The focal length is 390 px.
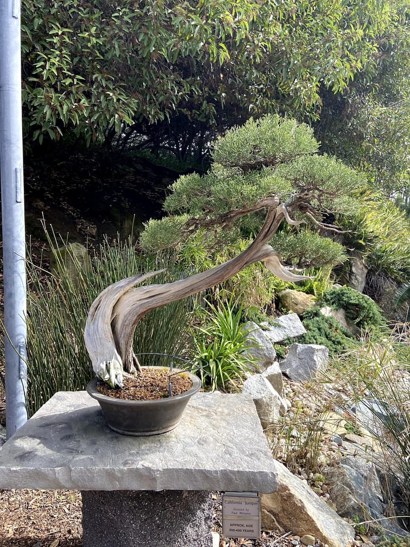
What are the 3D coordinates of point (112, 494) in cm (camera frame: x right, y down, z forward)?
(-31, 75, 134)

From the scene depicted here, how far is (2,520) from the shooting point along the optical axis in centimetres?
176

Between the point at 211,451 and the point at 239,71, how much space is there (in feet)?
14.5

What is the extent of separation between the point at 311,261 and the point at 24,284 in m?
1.47

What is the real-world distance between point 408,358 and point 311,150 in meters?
1.74

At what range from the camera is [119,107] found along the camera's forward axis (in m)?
3.46

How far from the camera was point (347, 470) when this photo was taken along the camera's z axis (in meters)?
2.11

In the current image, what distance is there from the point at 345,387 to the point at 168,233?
1.86 metres

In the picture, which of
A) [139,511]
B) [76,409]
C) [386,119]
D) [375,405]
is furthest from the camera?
[386,119]

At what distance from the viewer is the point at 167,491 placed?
1340mm

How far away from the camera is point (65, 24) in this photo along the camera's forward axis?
345 centimetres

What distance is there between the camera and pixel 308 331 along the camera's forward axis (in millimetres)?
4062

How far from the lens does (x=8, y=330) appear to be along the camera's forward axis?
2.05 m

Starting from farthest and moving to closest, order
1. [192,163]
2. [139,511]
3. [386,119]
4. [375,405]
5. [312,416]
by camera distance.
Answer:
[192,163] > [386,119] > [375,405] > [312,416] > [139,511]

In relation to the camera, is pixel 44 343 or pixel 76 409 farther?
pixel 44 343

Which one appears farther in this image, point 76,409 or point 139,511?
point 76,409

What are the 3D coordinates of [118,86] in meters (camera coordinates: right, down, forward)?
(-0.82, -1.77, 3.74)

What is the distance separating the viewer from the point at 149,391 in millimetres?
1425

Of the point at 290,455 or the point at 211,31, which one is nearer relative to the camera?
the point at 290,455

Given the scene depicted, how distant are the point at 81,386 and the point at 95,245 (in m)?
3.15

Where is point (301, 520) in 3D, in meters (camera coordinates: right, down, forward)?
(0.42, 1.08, 1.73)

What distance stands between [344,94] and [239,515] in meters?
5.98

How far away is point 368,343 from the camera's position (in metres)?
3.21
